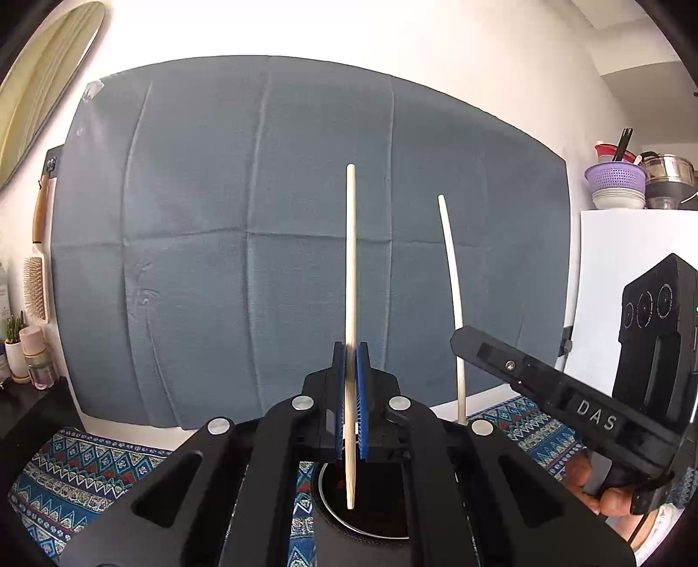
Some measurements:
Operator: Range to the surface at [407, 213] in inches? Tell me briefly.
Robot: About 15.6 inches.
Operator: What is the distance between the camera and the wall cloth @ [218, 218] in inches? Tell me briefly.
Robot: Close to 12.6 inches.
